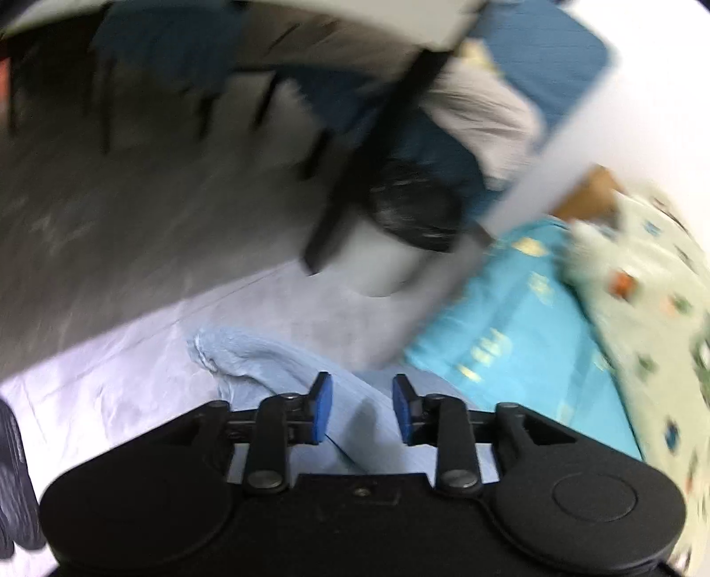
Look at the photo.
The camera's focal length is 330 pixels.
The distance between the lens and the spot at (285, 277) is 0.708 meters.
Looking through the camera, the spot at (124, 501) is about 0.043 meters away.
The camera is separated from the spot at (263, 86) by 1.117 meters.
